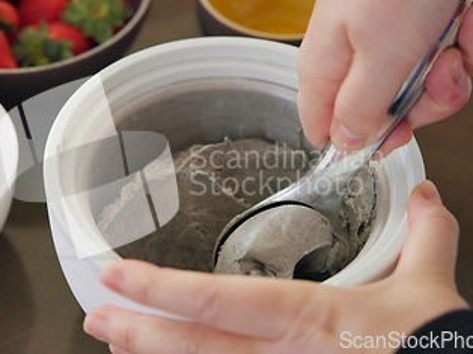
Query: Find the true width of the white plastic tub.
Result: Around 7 inches.
